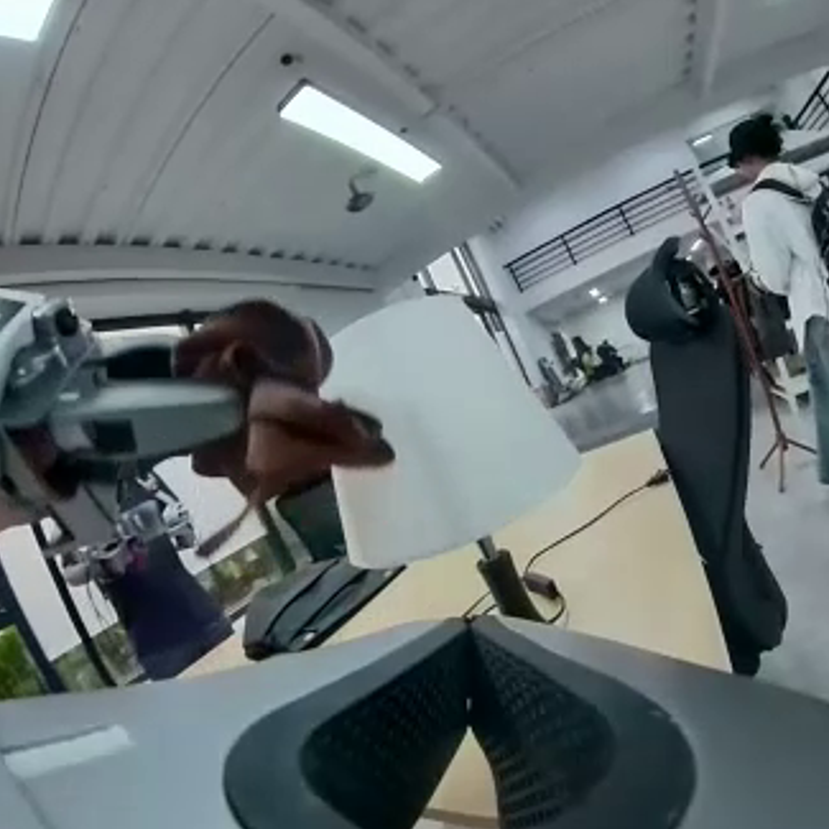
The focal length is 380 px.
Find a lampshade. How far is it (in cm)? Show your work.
Position in the image: (478, 445)
Edges: (396, 305), (475, 540)
Apparent size = √((475 - 396)² + (540 - 305)²) = 248 px
Physical size ≈ 17.0 cm
Distance = focal length × physical size / apparent size = 380 × 17.0 / 248 = 26.0 cm
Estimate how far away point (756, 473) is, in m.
2.011
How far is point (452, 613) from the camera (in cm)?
54.6
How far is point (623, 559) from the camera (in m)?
0.490
